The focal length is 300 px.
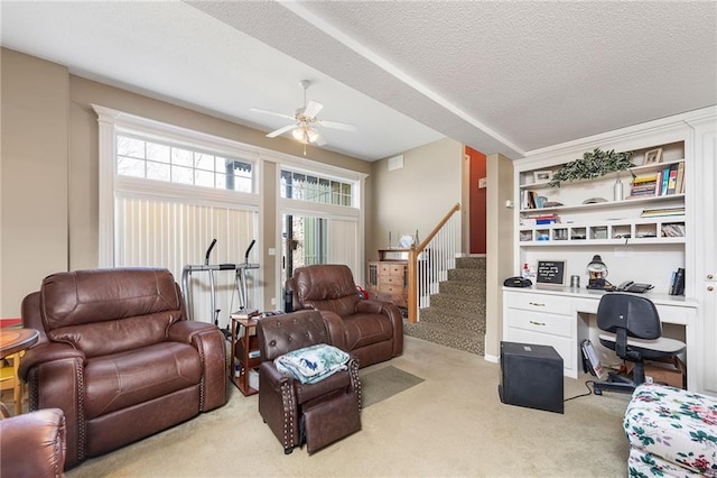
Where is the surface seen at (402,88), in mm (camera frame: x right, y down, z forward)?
(317, -1078, 2113)

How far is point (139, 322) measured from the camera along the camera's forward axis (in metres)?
2.50

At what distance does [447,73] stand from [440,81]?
0.10 meters

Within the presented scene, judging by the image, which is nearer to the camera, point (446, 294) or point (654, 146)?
point (654, 146)

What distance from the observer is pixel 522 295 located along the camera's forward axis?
327cm

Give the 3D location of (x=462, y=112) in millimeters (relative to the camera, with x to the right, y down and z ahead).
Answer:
(907, -1103, 2586)

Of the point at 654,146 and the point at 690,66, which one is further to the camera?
the point at 654,146

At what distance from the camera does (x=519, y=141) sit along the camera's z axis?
3318mm

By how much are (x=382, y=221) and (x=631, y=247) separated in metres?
3.94

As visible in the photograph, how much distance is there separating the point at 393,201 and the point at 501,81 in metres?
3.90

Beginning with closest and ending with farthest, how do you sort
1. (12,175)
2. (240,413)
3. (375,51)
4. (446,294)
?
(375,51)
(240,413)
(12,175)
(446,294)

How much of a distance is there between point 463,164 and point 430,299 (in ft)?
7.70

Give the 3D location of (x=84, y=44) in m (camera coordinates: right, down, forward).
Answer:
(-2.45, -1.74, 2.64)

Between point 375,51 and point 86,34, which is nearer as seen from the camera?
point 375,51

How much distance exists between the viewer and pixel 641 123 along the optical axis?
281 centimetres

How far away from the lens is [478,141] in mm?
3156

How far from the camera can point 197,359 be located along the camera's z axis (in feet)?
7.24

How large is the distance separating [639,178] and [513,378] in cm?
240

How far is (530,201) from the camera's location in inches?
143

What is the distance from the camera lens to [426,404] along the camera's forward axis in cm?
244

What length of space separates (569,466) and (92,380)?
2.91m

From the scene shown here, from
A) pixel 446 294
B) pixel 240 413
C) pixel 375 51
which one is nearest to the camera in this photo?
pixel 375 51

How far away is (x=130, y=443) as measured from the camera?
1947 millimetres
